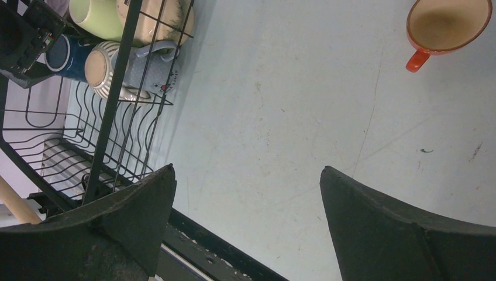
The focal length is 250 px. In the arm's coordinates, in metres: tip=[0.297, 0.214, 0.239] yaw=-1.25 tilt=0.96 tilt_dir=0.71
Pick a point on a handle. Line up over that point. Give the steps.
Handle: pixel (420, 55)
Where the gripper would land: (325, 147)
Offset right in the image: about 0.105 m
Offset up in the image: about 0.100 m
Image right, in the arm's axes = (cos(yaw), sin(yaw)) = (cos(-1.25), sin(-1.25)) = (0.315, -0.949)
Image up, in the arm's axes = (-sin(yaw), cos(yaw)) = (0.949, 0.315)
Move = offset right * image right + offset up * image up = 0.105 * (0.315, -0.949) + 0.100 * (0.949, 0.315) = (0.128, -0.068) m
Target = tip + move = (0.297, 0.214) + (0.128, -0.068) = (0.425, 0.146) m
Length of the move = sqrt(0.128^2 + (-0.068)^2) = 0.145 m
Lined up before the move (within 0.02 m)? 0.145 >= 0.02, so no
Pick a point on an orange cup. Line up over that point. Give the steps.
Orange cup: pixel (447, 23)
Where the gripper would land: (325, 147)
Offset right in the image: about 0.131 m
Offset up in the image: about 0.140 m
Image right, in the arm's axes = (cos(yaw), sin(yaw)) = (cos(-1.25), sin(-1.25)) = (0.315, -0.949)
Image up, in the arm's axes = (-sin(yaw), cos(yaw)) = (0.949, 0.315)
Move = offset right * image right + offset up * image up = 0.131 * (0.315, -0.949) + 0.140 * (0.949, 0.315) = (0.174, -0.080) m
Target = tip + move = (0.297, 0.214) + (0.174, -0.080) = (0.471, 0.134) m
Length of the move = sqrt(0.174^2 + (-0.080)^2) = 0.192 m
Lined up before the move (within 0.02 m)? 0.192 >= 0.02, so no
